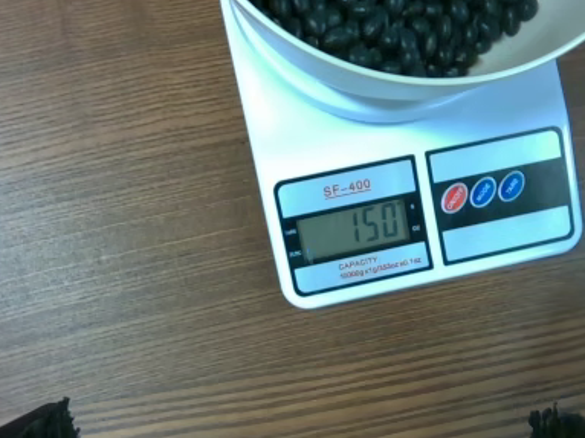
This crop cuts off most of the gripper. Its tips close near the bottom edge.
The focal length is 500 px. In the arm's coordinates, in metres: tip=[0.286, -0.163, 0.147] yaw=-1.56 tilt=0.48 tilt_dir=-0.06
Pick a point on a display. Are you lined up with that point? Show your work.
Display: pixel (362, 228)
Where the gripper would land: (302, 333)
Gap right in the picture ≈ 0.027 m
Gap up in the picture ≈ 0.053 m
Picture right, in the arm's axes = (cos(yaw), sin(yaw)) = (cos(-1.56), sin(-1.56)) = (0.011, -1.000)
Picture up, in the arm's axes = (-sin(yaw), cos(yaw)) = (1.000, 0.011)
Move = gap right · picture right + gap up · picture up = 0.027 · (0.011, -1.000) + 0.053 · (1.000, 0.011) = (0.053, -0.026) m
Target = tip + move = (0.286, -0.163) + (0.053, -0.026) = (0.339, -0.189) m
Distance to move = √(0.053² + (-0.026)²) = 0.059 m
Lined up (within 0.02 m)? 0.059 ≥ 0.02, so no
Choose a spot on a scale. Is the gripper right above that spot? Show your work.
Scale: pixel (419, 191)
Where the gripper would land: (302, 333)
Gap right in the picture ≈ 0.054 m
Gap up in the picture ≈ 0.070 m
Picture right, in the arm's axes = (cos(yaw), sin(yaw)) = (cos(-1.56), sin(-1.56)) = (0.011, -1.000)
Picture up, in the arm's axes = (-sin(yaw), cos(yaw)) = (1.000, 0.011)
Move = gap right · picture right + gap up · picture up = 0.054 · (0.011, -1.000) + 0.070 · (1.000, 0.011) = (0.071, -0.053) m
Target = tip + move = (0.286, -0.163) + (0.071, -0.053) = (0.357, -0.216) m
Distance to move = √(0.071² + (-0.053)²) = 0.089 m
Lined up (within 0.02 m)? 0.089 ≥ 0.02, so no
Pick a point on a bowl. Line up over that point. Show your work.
Bowl: pixel (565, 22)
Where the gripper would land: (302, 333)
Gap right in the picture ≈ 0.093 m
Gap up in the picture ≈ 0.124 m
Picture right, in the arm's axes = (cos(yaw), sin(yaw)) = (cos(-1.56), sin(-1.56)) = (0.011, -1.000)
Picture up, in the arm's axes = (-sin(yaw), cos(yaw)) = (1.000, 0.011)
Move = gap right · picture right + gap up · picture up = 0.093 · (0.011, -1.000) + 0.124 · (1.000, 0.011) = (0.125, -0.092) m
Target = tip + move = (0.286, -0.163) + (0.125, -0.092) = (0.411, -0.255) m
Distance to move = √(0.125² + (-0.092)²) = 0.155 m
Lined up already (within 0.02 m)? 0.155 ≥ 0.02, so no
